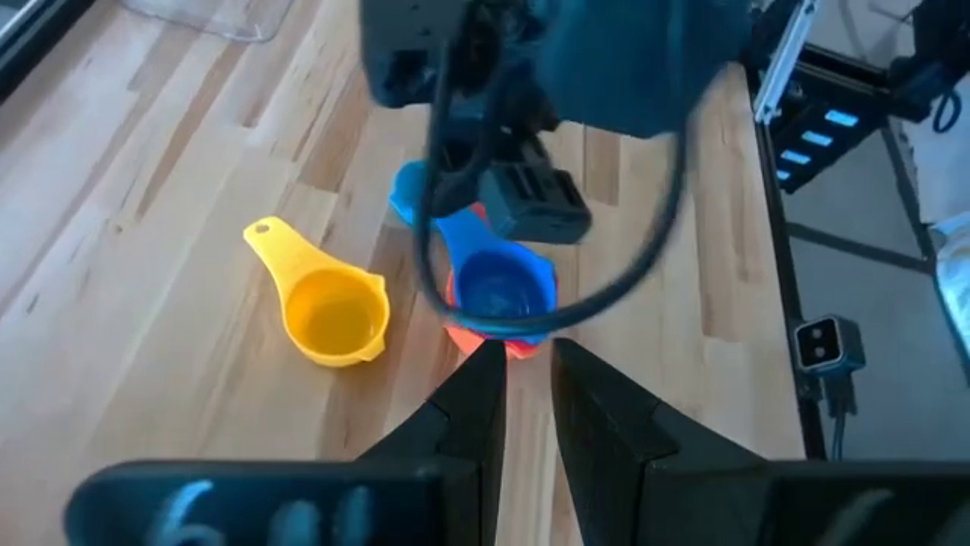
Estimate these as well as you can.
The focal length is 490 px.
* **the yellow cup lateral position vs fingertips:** left 13 centimetres
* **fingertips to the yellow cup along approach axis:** 26 centimetres
